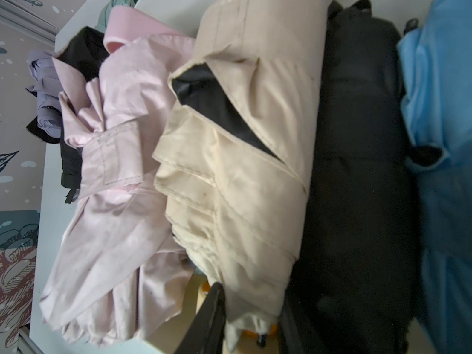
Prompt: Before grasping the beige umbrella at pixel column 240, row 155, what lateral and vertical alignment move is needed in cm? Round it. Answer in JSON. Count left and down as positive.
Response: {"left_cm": 0, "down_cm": -6}

